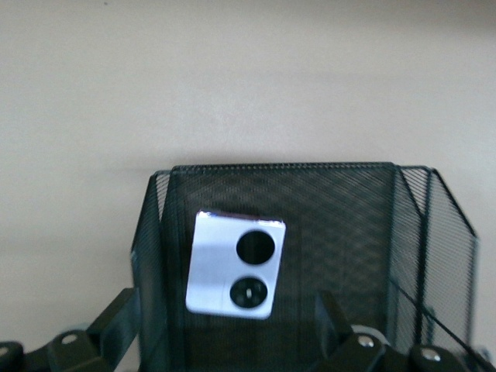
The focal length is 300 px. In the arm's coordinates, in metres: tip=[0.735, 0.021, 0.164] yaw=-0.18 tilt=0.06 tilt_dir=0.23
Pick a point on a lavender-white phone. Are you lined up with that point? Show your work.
Lavender-white phone: pixel (234, 265)
Going straight down, the gripper lands at: (230, 251)
Error right in the image: about 0.003 m
Error up in the image: about -0.013 m
Image right, in the arm's axes = (cos(yaw), sin(yaw)) = (cos(-0.18), sin(-0.18)) = (0.984, -0.179)
Image up, in the arm's axes = (-sin(yaw), cos(yaw)) = (0.179, 0.984)
Move = error right * image right + error up * image up = 0.003 * (0.984, -0.179) + (-0.013) * (0.179, 0.984) = (0.001, -0.013) m
Target = tip + move = (0.735, 0.021) + (0.001, -0.013) = (0.736, 0.008) m
Length of the move = sqrt(0.001^2 + (-0.013)^2) = 0.013 m
Lined up (within 0.02 m)? 0.013 < 0.02, so yes
